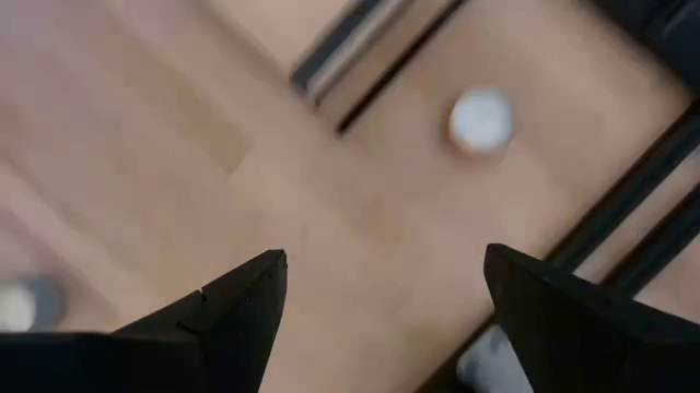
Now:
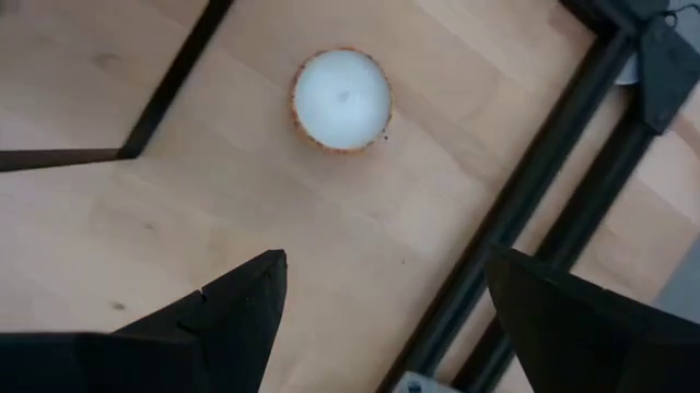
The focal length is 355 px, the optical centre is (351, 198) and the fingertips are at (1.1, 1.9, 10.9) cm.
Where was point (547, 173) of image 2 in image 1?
[630, 201]
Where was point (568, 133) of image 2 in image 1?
[655, 172]
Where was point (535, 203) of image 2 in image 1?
[616, 223]
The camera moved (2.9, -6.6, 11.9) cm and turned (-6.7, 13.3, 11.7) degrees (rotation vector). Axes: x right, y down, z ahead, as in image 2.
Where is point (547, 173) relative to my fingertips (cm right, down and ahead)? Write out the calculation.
In image 1: (630, 201)
Lens distortion: small
With the camera's turn undone = (630, 201) rotated by (6.7, -13.3, -11.7) degrees = (510, 120)
Shift in y = 120 - 173 = -53 px
Pixels from centre = 120 - 198 = -78 px
Depth = (focal length * move down - pixels from centre * move ahead) / shift = (355 * (-6.6) - (-78) * 11.9) / (-53) = (-2343 - (-928.2)) / (-53) = -1414.8 / (-53) = 26.7 cm
Right of the camera = (x - centre x) * depth / focal length = (547 - 351) * 26.7 / 355 = 14.7 cm
Down from the camera = (y - centre y) * depth / focal length = (173 - 198) * 26.7 / 355 = -1.9 cm
From the fingertips = (right, down, depth) - fingertips = (14.7, -1.9, 26.7) - (1.1, 1.9, 10.9) = (13.6, -3.8, 15.8) cm
Between the fingers? no
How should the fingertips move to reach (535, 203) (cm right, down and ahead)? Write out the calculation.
In image 1: (616, 223)
Lens distortion: small
With the camera's turn undone = (616, 223) rotated by (6.7, -13.3, -11.7) degrees = (502, 141)
Shift in y = 141 - 203 = -62 px
Pixels from centre = 141 - 198 = -57 px
Depth = (focal length * move down - pixels from centre * move ahead) / shift = (355 * (-6.6) - (-57) * 11.9) / (-62) = (-2343 - (-678.3)) / (-62) = -1664.7 / (-62) = 26.9 cm
Right of the camera = (x - centre x) * depth / focal length = (535 - 351) * 26.9 / 355 = 13.9 cm
Down from the camera = (y - centre y) * depth / focal length = (203 - 198) * 26.9 / 355 = 0.4 cm
From the fingertips = (right, down, depth) - fingertips = (13.9, 0.4, 26.9) - (1.1, 1.9, 10.9) = (12.8, -1.5, 16.0) cm
Between the fingers? no
